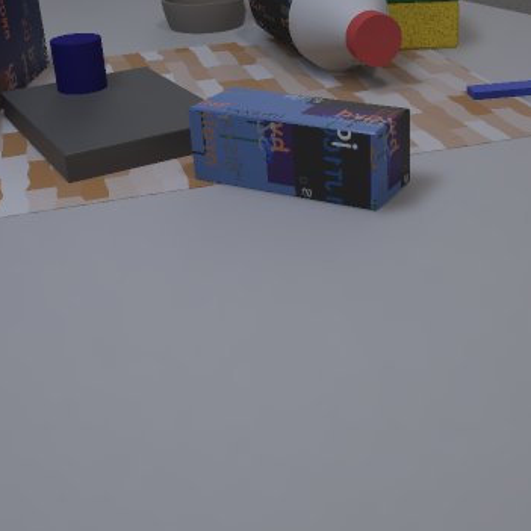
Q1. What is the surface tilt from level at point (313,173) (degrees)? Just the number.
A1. 90

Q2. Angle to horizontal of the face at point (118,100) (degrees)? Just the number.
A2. 0

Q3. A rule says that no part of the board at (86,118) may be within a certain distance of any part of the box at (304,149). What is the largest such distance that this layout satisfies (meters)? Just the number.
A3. 0.013

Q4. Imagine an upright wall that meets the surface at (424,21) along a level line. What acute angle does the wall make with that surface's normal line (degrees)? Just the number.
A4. 90

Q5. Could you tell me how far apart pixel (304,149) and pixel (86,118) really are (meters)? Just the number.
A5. 0.137

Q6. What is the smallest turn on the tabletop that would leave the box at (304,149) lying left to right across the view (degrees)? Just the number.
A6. 31

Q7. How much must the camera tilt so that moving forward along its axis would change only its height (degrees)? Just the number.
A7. 62

